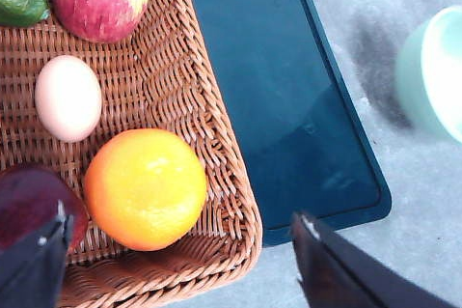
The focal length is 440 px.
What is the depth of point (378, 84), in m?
0.483
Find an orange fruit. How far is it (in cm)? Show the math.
Location: (145, 182)
Endpoints: (103, 146), (187, 230)
Size in pixels = √((187 - 103)² + (230 - 146)²) = 119 px
True size ≈ 7.3 cm
Depth = focal length × true size / size in pixels = 440 × 7.3 / 119 = 27.0 cm
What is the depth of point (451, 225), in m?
0.442
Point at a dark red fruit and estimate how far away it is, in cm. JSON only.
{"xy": [15, 203], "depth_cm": 22.6}
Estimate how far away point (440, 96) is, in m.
0.505
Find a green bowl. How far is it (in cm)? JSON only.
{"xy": [438, 73], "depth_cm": 51.3}
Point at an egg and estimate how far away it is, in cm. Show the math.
Location: (67, 92)
Endpoints: (68, 55), (68, 141)
Size in pixels = 141 - 55 = 86 px
True size ≈ 5.9 cm
Depth = focal length × true size / size in pixels = 440 × 5.9 / 86 = 30.2 cm
